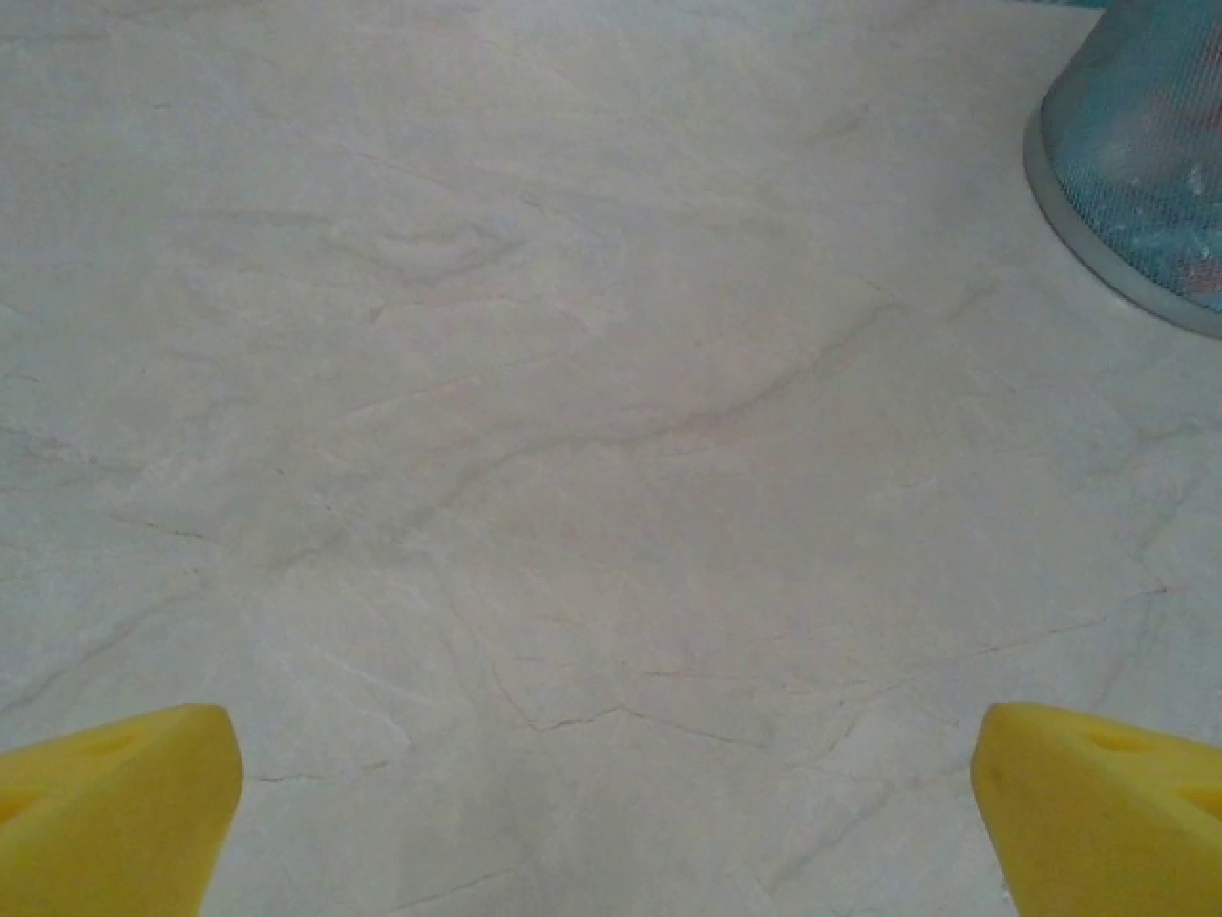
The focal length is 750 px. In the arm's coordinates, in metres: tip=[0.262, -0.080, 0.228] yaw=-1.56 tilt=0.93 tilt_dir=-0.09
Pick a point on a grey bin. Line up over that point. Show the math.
Grey bin: pixel (1121, 153)
Going straight down, the gripper lands at: (526, 807)
Error right in the picture ~ 0.292 m
Error up in the picture ~ 0.307 m
Picture right, in the arm's axes = (cos(yaw), sin(yaw)) = (cos(-1.56), sin(-1.56)) = (0.011, -1.000)
Picture up, in the arm's axes = (-sin(yaw), cos(yaw)) = (1.000, 0.011)
Move = error right * picture right + error up * picture up = 0.292 * (0.011, -1.000) + 0.307 * (1.000, 0.011) = (0.310, -0.289) m
New position = tip + move = (0.262, -0.080) + (0.310, -0.289) = (0.572, -0.369) m
Distance to move = sqrt(0.310**2 + (-0.289)**2) = 0.424 m
Lined up already (within 0.02 m)? 0.424 >= 0.02, so no
